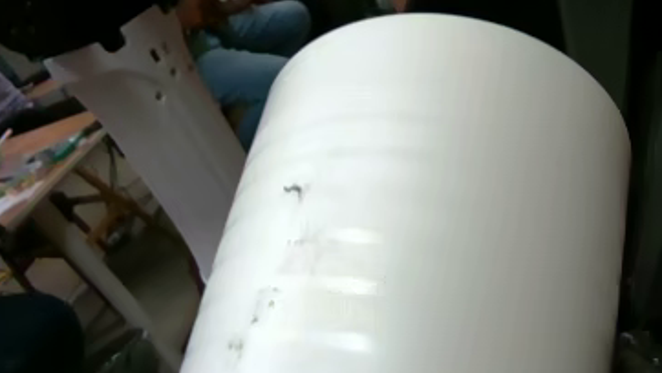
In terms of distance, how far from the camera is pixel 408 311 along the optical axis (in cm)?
7.0

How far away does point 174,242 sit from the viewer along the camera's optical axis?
284.1 cm

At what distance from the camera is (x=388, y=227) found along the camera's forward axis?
7.6cm

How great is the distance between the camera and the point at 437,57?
0.288 feet

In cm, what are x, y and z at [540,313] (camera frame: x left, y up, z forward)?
(-2.6, -1.6, 7.4)

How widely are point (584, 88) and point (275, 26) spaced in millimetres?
2229

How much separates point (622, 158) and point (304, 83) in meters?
0.055

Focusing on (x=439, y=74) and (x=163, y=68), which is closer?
(x=439, y=74)

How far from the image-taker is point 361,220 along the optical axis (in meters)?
0.077

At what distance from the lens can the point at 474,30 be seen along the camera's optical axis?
9.0 centimetres

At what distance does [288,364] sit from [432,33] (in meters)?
0.053

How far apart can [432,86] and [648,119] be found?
0.058 meters

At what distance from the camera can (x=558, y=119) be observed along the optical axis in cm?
8.6

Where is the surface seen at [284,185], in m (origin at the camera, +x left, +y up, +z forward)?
(0.006, 0.000, 0.086)

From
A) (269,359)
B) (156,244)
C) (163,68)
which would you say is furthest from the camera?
(156,244)

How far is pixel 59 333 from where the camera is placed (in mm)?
1119

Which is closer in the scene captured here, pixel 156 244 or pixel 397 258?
pixel 397 258

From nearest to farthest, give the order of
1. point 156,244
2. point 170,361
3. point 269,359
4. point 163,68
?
point 269,359 → point 163,68 → point 170,361 → point 156,244

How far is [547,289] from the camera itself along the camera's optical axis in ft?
0.247

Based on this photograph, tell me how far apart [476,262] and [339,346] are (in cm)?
2.0

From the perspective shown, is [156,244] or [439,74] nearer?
[439,74]

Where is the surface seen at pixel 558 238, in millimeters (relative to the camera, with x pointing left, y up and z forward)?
(-31, -7, 79)
